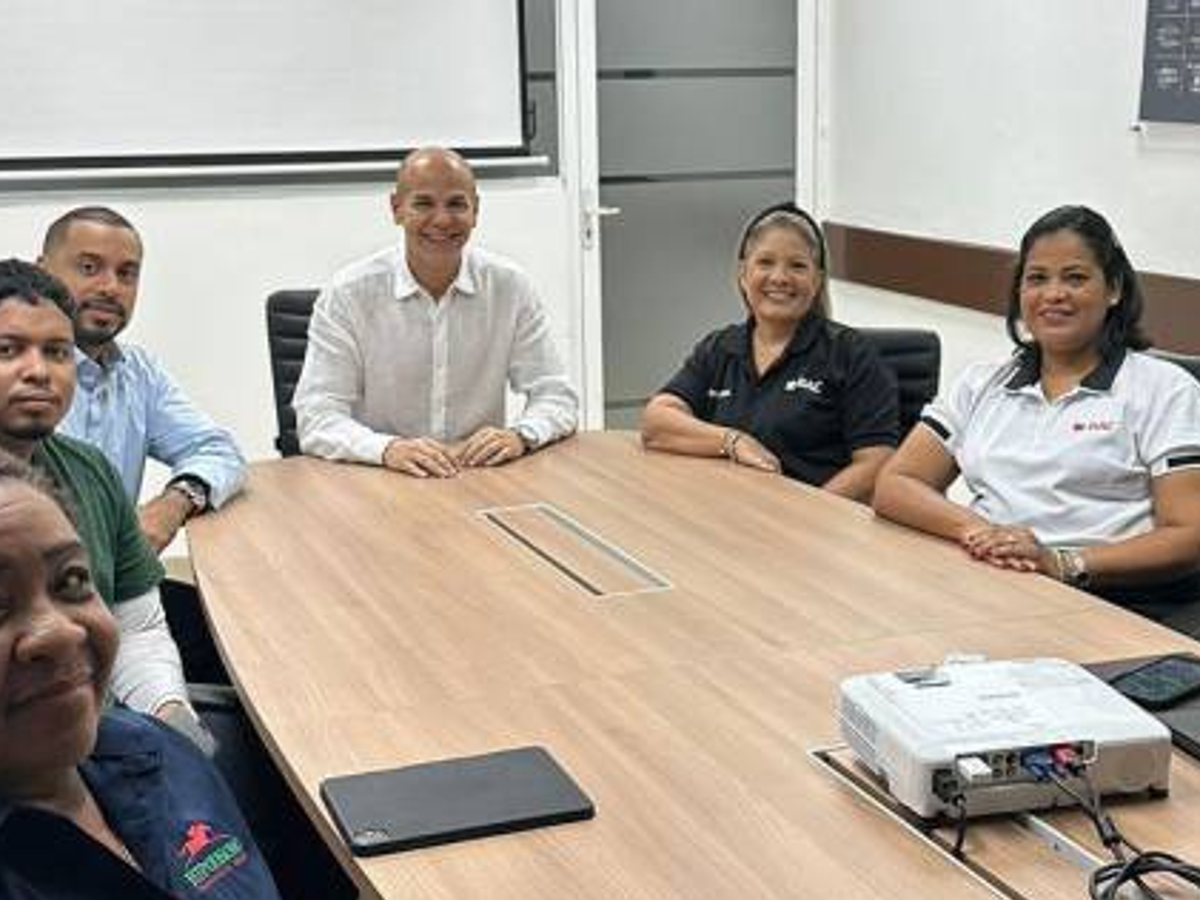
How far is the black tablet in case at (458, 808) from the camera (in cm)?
167.3
